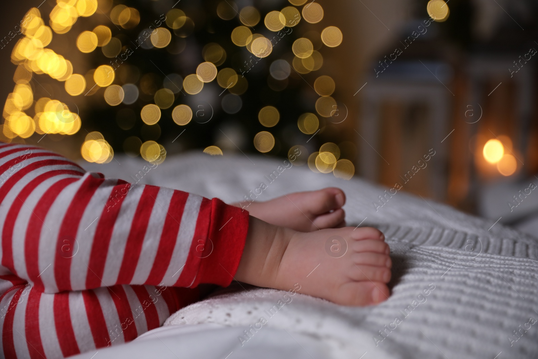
If I'm looking through this camera, how far away is pixel (347, 303)? A rough figure will do. Don't use digits. Three hundred fifty-nine millimetres
distance from camera to pixel (2, 238)? A rough figure will do. Don't use digits. Three hundred sixty-three millimetres
I'd like the distance from the camera to pixel (345, 303). A rough figure will do. Don't use digits. Three hundred fifty-nine millimetres
At what distance from the camera does the red cuff band appear? A rough figure will do. Don't use digits. Three hundred seventy-eight millimetres
